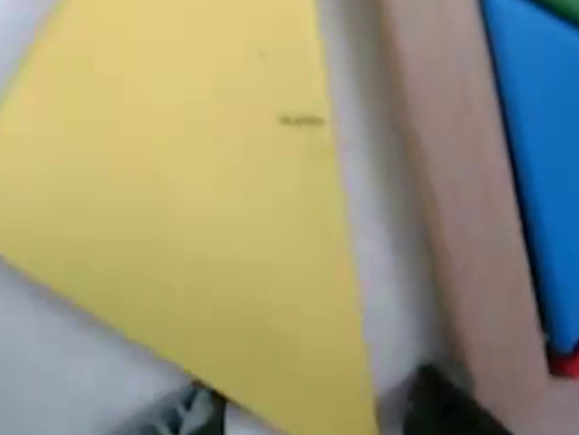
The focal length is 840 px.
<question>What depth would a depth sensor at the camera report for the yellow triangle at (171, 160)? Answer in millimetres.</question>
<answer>106mm</answer>
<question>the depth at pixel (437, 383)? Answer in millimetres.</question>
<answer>119mm</answer>
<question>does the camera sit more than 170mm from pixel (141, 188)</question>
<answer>No</answer>
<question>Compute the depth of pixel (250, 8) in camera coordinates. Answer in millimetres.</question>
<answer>101mm</answer>
